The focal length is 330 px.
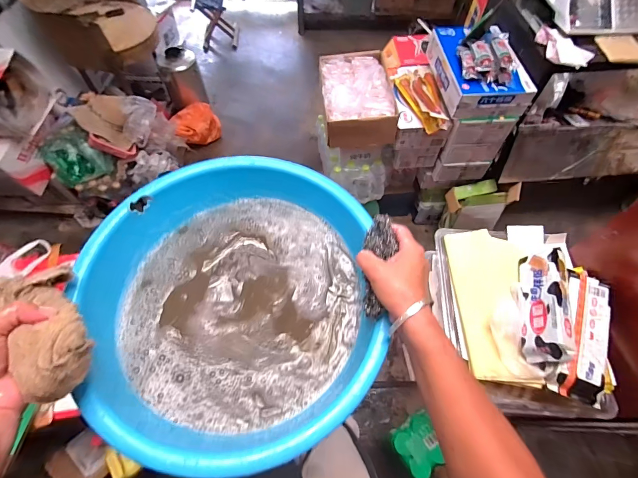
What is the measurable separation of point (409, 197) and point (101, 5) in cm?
182.0

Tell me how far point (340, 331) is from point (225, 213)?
9.95 inches

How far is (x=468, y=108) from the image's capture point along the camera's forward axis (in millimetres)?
1107

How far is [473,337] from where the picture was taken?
69.0cm

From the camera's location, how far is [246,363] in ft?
1.391

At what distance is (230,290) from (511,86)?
1.124 meters

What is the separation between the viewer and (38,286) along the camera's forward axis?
13.37 inches

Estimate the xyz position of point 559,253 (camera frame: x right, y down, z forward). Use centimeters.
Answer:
(51.5, 3.0, 69.2)

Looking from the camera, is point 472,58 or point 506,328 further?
point 472,58

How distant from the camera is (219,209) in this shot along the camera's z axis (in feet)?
1.741

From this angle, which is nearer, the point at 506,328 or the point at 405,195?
the point at 506,328

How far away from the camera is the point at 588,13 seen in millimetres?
1059

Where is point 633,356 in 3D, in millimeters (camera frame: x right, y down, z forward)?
(647, 240, 671)

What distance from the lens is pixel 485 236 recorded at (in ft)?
2.570

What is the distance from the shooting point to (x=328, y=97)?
3.813ft

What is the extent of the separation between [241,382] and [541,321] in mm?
564

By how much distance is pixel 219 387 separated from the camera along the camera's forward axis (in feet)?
1.347

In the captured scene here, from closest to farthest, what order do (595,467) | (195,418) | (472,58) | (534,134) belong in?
(195,418), (595,467), (472,58), (534,134)

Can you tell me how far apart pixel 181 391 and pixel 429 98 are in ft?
3.974

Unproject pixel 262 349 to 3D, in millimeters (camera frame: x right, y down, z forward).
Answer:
(-71, 141, 430)

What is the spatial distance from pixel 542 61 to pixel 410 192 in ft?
2.436

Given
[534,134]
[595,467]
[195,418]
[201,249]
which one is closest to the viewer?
[195,418]

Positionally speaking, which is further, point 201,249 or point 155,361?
point 201,249
